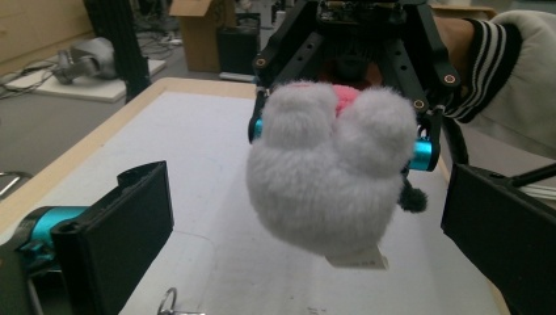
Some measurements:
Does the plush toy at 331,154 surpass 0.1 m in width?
No.
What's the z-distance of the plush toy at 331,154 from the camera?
Estimated at 0.077 m.
